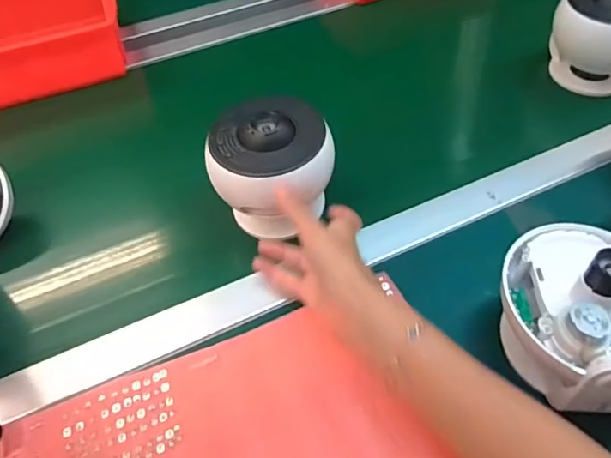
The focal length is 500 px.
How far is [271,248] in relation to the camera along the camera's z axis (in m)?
0.450

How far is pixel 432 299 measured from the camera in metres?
0.448

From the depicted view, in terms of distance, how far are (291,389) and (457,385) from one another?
12.2 centimetres

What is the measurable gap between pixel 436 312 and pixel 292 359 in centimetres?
13.3

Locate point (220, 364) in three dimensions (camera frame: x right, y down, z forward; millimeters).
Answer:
(-66, 101, 411)

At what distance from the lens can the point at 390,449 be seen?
35.4 centimetres

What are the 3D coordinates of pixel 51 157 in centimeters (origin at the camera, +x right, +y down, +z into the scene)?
(-40.6, -11.8, 79.0)

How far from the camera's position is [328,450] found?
36.4 cm

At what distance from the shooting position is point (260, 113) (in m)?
0.435

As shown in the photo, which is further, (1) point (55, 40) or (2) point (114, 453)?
(1) point (55, 40)

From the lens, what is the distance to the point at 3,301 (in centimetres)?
52.7

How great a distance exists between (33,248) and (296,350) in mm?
337

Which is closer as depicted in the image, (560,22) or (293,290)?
(293,290)

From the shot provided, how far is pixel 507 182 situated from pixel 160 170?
57.3 cm

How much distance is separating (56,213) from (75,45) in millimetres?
303

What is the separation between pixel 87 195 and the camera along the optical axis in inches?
32.60

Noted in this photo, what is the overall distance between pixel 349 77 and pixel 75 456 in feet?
2.526

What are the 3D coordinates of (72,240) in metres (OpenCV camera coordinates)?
(-0.379, 0.013, 0.828)

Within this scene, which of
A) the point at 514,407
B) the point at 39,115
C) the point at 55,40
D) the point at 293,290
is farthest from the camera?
the point at 39,115

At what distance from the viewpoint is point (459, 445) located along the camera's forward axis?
1.103 feet

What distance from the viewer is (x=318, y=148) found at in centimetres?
42.8

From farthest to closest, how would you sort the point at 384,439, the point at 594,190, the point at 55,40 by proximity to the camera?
the point at 55,40 → the point at 594,190 → the point at 384,439
